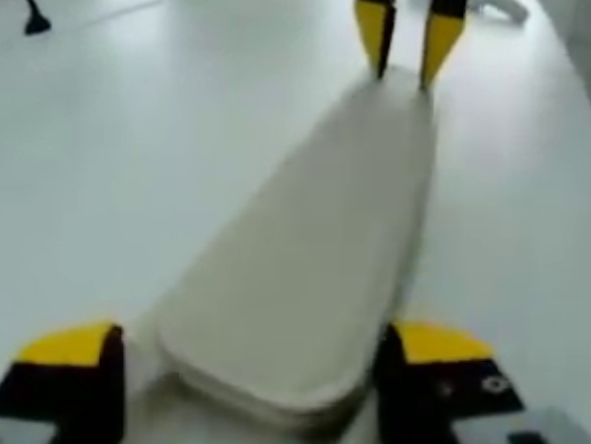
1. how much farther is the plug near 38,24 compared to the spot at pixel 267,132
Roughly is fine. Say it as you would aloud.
one hundred forty-nine millimetres
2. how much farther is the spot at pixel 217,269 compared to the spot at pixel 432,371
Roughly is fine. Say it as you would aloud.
twenty-eight millimetres
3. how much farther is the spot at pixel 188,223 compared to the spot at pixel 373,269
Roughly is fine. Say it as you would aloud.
fifty-one millimetres
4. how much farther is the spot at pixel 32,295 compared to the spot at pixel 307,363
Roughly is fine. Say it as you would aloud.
thirty-six millimetres
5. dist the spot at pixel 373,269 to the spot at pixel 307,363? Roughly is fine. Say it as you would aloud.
thirty-eight millimetres
